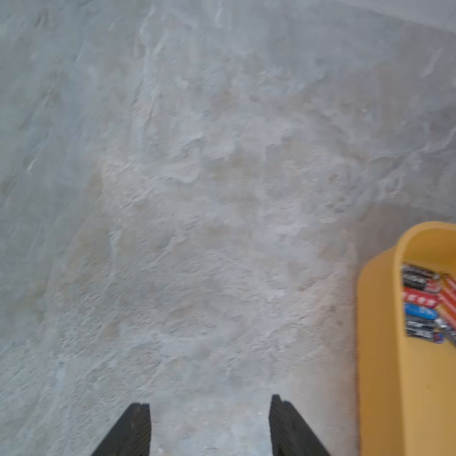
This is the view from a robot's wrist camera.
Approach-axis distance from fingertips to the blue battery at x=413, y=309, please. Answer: 14.9cm
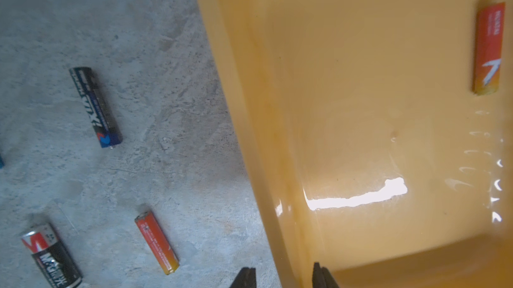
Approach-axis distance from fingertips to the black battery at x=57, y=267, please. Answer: 3.1cm
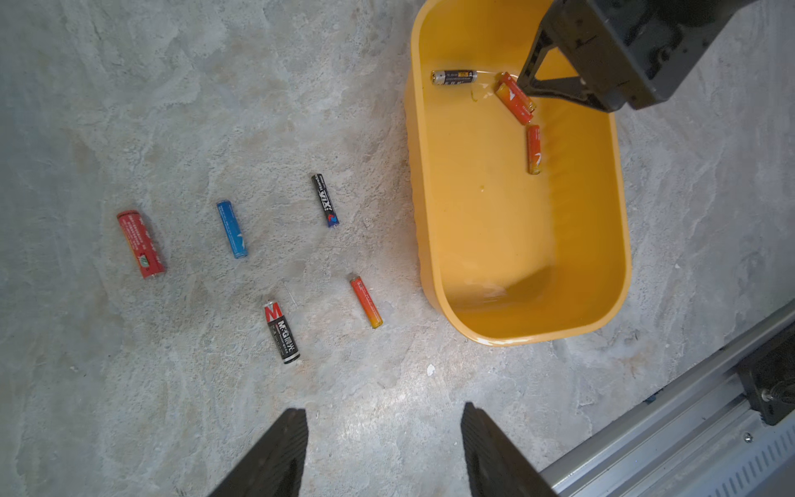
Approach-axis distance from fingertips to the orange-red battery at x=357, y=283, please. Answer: 13.1cm
